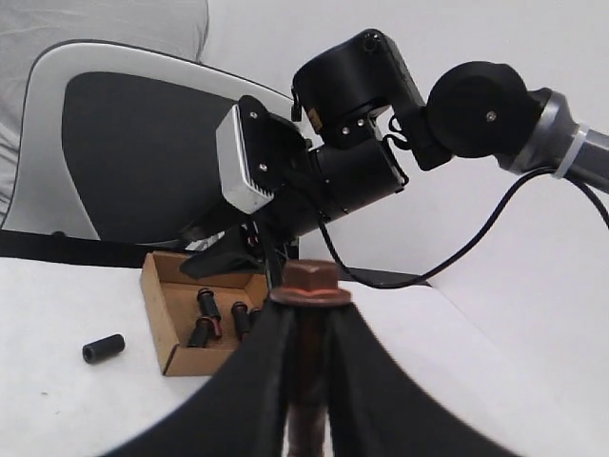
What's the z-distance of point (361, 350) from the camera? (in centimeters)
Roughly 9.0 centimeters
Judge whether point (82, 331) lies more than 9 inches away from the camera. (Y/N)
Y
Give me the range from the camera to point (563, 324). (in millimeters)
Roughly 758 millimeters
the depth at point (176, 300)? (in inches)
Roughly 21.9 inches
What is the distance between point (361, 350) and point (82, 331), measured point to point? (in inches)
Roughly 17.4 inches
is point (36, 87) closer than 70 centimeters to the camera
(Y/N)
Y
